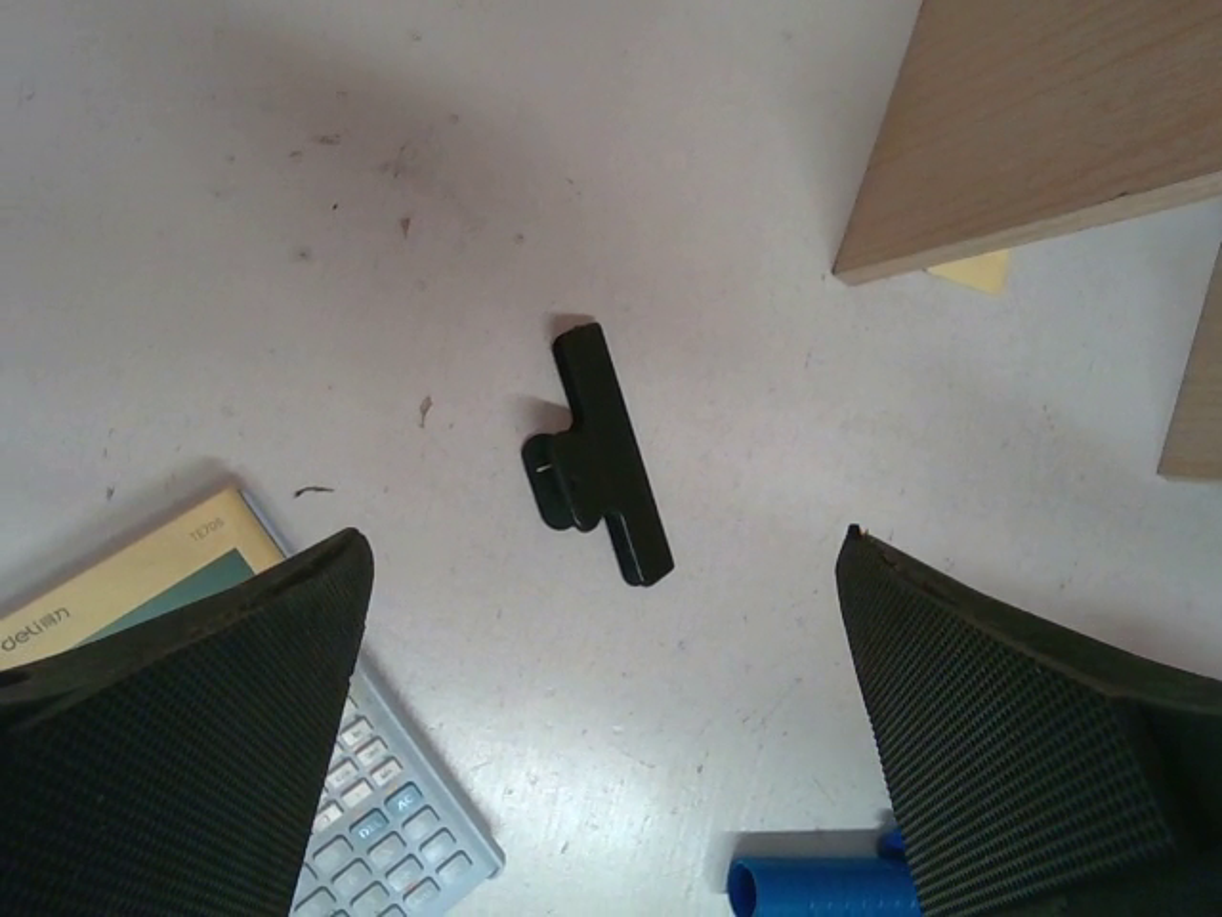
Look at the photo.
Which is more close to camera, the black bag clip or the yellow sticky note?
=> the black bag clip
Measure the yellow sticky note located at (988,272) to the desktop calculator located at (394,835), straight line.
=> 14 inches
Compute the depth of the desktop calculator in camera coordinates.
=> 10 inches
